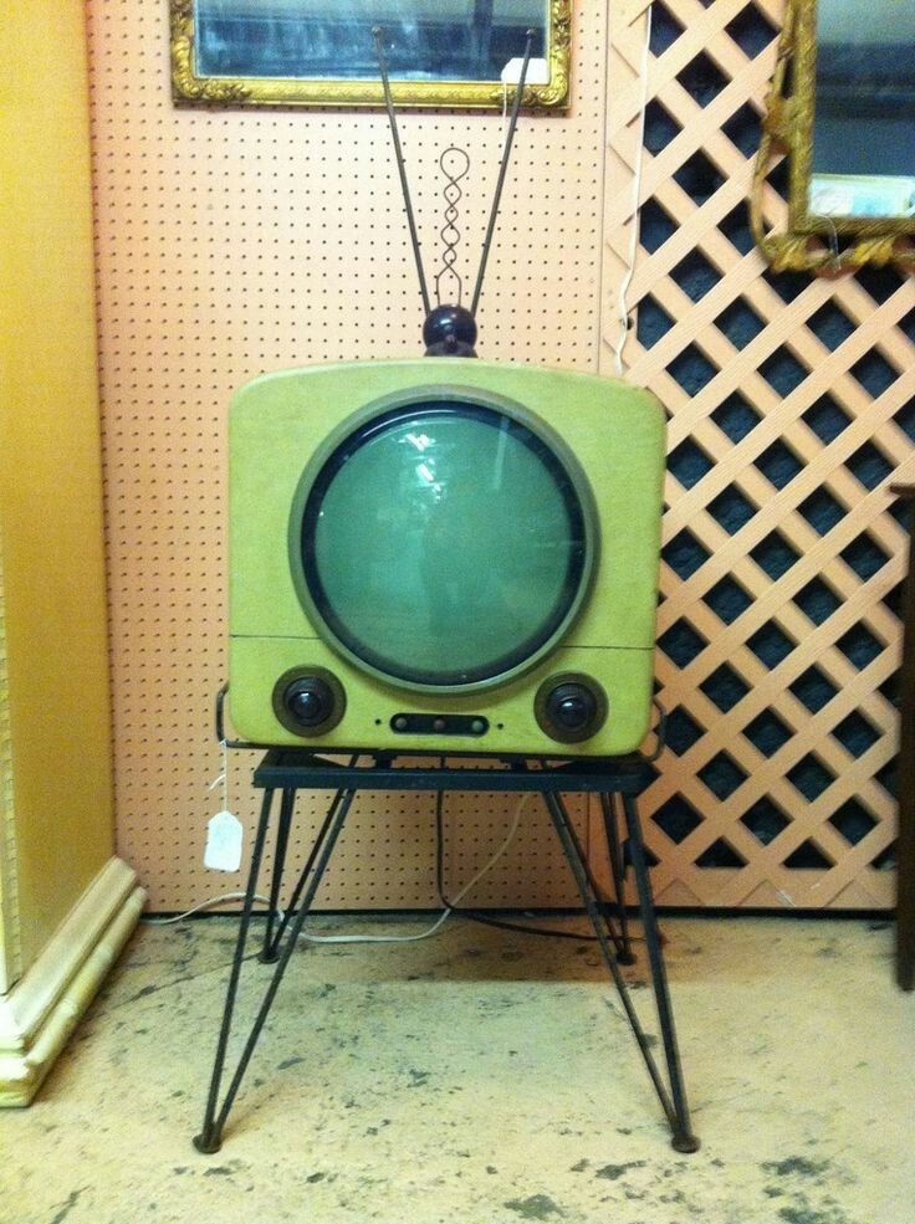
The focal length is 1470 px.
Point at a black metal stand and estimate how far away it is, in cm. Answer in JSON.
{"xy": [455, 779], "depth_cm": 191.5}
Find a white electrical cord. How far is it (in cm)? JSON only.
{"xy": [363, 936], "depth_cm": 252.3}
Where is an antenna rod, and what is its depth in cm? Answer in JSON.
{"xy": [399, 165], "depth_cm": 216.1}
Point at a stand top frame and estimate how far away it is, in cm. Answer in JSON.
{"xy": [451, 774], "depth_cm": 192.5}
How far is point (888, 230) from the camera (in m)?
2.467
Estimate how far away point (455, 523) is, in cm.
186.4
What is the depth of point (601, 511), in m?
1.864
